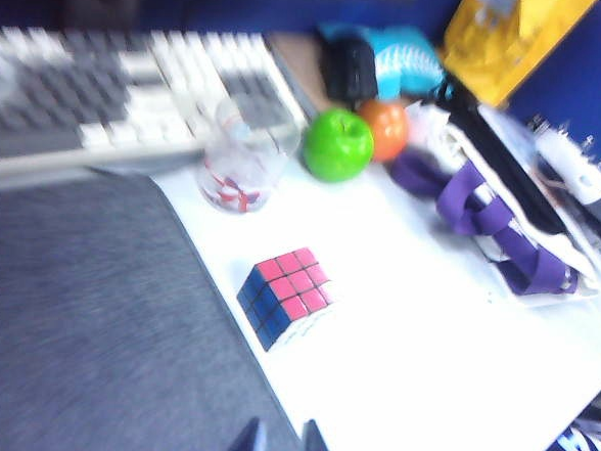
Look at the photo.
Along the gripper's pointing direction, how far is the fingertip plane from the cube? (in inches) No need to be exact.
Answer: Looks like 9 inches.
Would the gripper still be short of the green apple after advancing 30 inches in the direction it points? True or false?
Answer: False.
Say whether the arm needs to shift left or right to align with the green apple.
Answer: Easy: right.
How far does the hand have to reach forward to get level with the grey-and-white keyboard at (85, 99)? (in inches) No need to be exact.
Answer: 14 inches or so.
